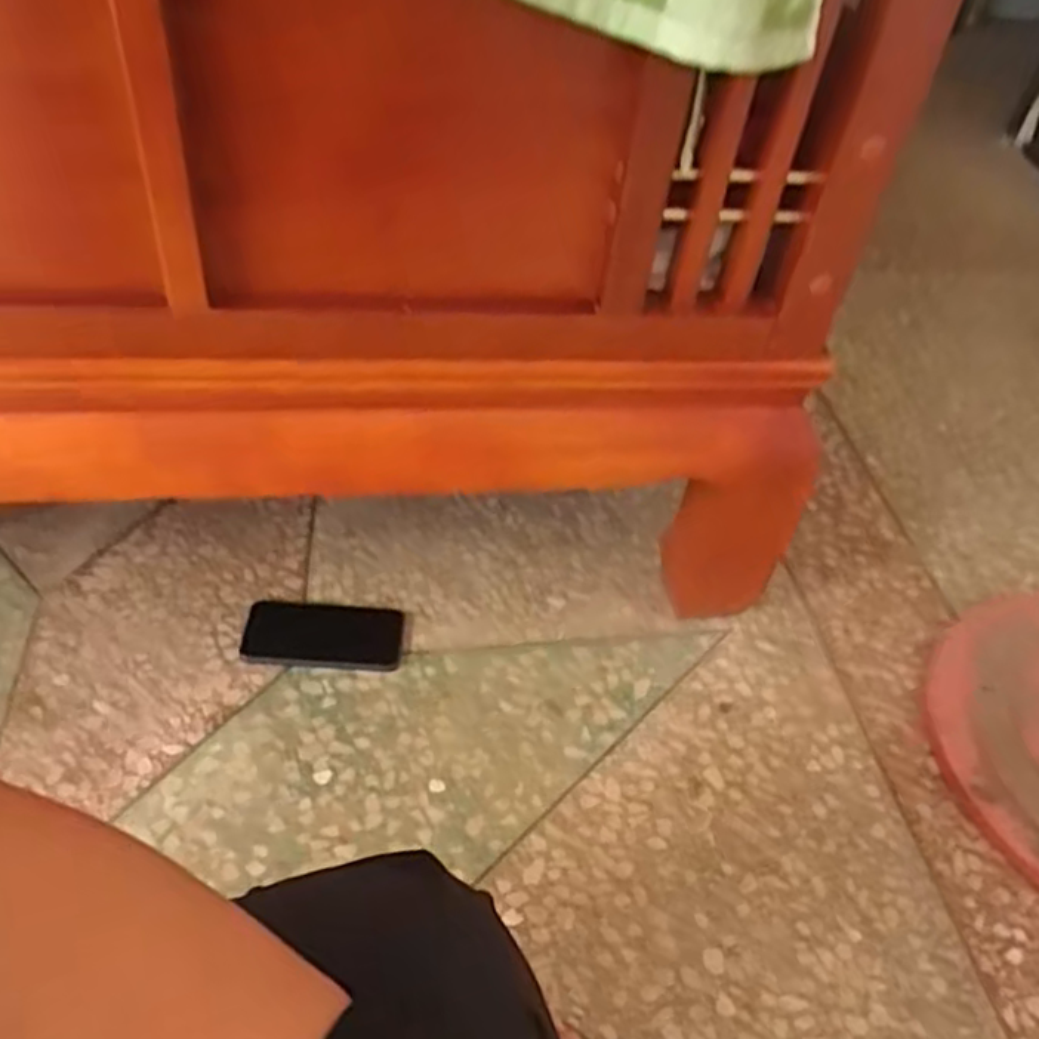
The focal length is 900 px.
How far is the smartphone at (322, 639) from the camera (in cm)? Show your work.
Edge pixels: (243, 630), (405, 641)
Physical size across the line of sight ≈ 17.0 cm
Size in the image = √((405 - 243)² + (641 - 630)²) = 162 px
Depth = focal length × physical size / size in the image = 900 × 17.0 / 162 = 94.4 cm
